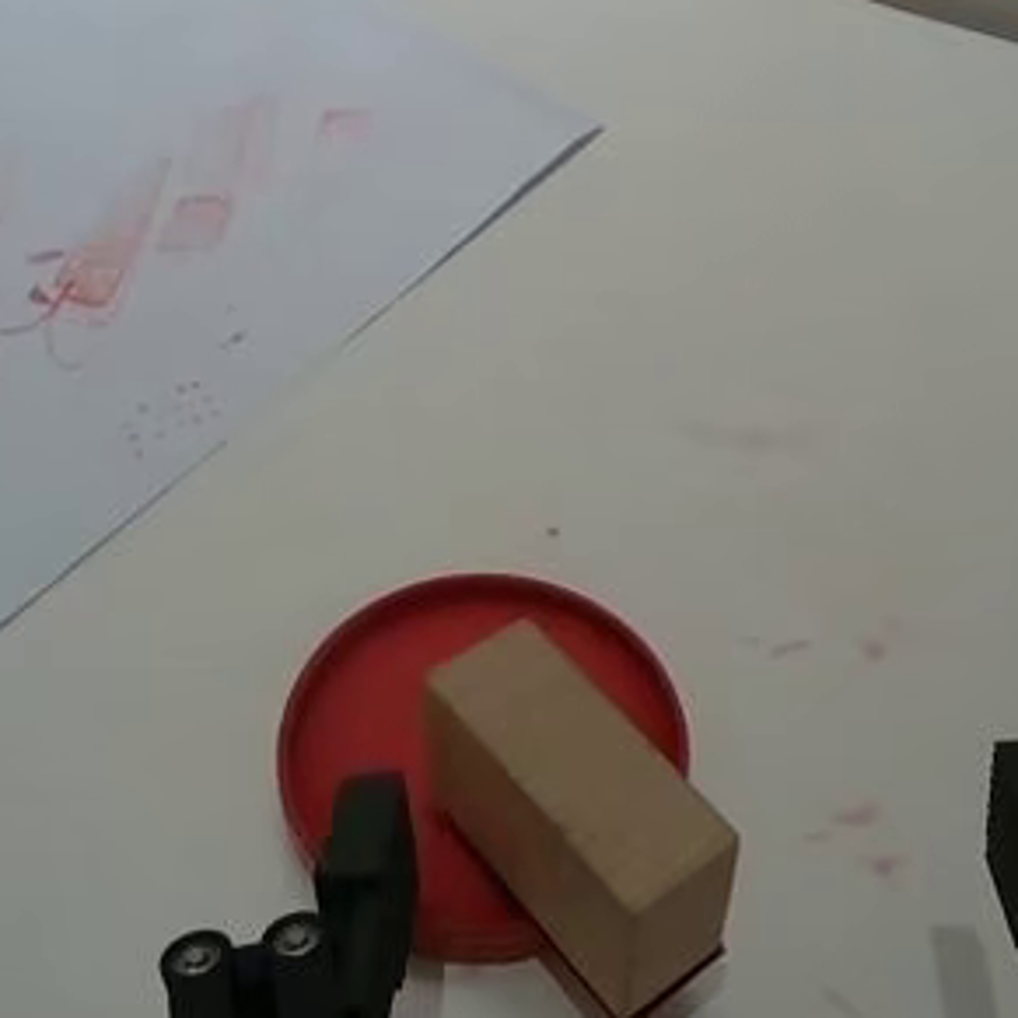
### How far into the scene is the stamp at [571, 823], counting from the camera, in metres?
approx. 0.180 m

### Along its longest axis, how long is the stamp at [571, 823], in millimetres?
approx. 57 mm

